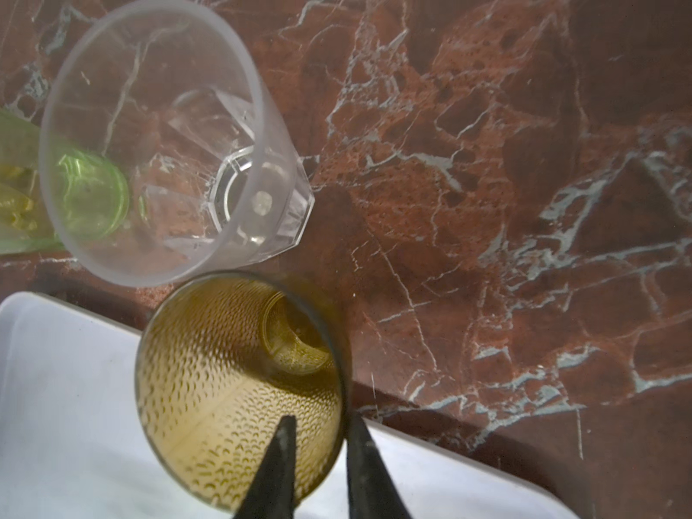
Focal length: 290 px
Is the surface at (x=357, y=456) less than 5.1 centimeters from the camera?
No.
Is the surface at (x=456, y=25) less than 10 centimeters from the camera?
No.
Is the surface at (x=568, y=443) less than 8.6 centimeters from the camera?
No.
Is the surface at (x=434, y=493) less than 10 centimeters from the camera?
No.
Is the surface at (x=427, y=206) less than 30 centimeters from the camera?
Yes.
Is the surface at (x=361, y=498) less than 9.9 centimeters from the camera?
Yes.
